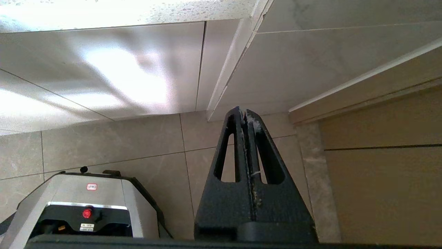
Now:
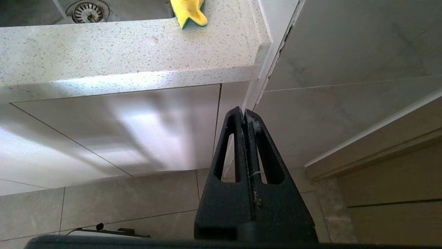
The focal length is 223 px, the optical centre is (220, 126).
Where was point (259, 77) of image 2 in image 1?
[252, 15]
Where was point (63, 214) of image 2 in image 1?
[44, 157]
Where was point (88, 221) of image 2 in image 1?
[71, 164]
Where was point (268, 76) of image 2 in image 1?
[263, 15]
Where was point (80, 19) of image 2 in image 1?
out of view
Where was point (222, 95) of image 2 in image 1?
[206, 35]
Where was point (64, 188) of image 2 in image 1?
[40, 132]
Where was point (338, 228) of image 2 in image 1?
[314, 168]
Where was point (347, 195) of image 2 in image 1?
[326, 139]
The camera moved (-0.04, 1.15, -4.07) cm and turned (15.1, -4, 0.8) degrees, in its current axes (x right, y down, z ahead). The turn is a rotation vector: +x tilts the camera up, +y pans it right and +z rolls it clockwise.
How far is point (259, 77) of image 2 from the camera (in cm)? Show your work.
Same point in image 1: (252, 15)
Lens distortion: small
Corrected for the turn = (252, 15) rotated by (-15.1, 4, -0.8) degrees = (264, 80)
Disparity in x = 264 - 259 = 5 px, too small to triangulate
Estimated depth ≈ 36.5 cm
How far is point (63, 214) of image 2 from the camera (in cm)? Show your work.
Same point in image 1: (44, 157)
Lens distortion: small
Corrected for the turn = (44, 157) rotated by (-15.1, 4, -0.8) degrees = (57, 220)
Disparity in x = 57 - 63 = -6 px, too small to triangulate
Estimated depth ≈ 114.5 cm
